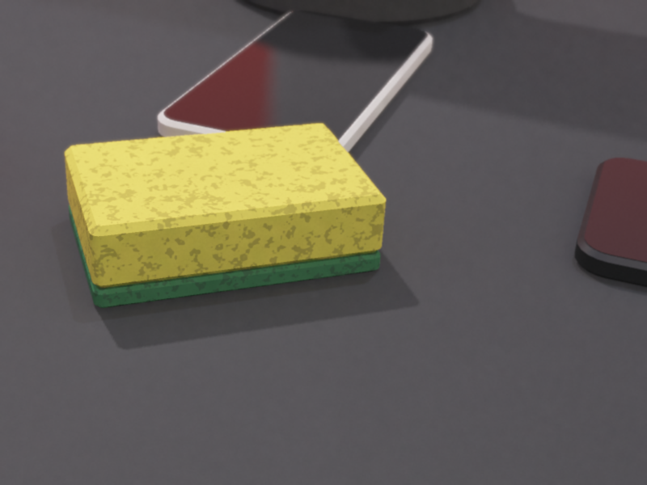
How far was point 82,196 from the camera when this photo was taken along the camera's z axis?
0.989 ft

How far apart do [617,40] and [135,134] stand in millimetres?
252

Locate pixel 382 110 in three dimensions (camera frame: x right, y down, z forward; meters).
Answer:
(0.024, -0.053, 0.430)

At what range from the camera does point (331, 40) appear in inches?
18.63

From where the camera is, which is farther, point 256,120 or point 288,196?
point 256,120

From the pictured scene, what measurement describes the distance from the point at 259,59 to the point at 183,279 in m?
0.171

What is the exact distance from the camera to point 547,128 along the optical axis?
422mm

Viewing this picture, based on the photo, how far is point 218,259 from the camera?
0.986 ft

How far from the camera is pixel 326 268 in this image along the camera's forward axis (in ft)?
1.032

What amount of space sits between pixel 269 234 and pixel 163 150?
0.049 meters

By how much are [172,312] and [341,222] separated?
54 mm

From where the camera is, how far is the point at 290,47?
46.3cm

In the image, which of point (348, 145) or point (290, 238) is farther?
point (348, 145)

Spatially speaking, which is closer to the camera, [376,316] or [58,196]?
[376,316]

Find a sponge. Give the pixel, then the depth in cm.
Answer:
[220, 212], 29.5 cm

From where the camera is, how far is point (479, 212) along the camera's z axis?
35.9 cm

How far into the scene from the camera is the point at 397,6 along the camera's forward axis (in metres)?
0.511

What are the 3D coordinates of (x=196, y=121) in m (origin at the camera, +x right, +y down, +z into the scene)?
(-0.046, -0.044, 0.390)
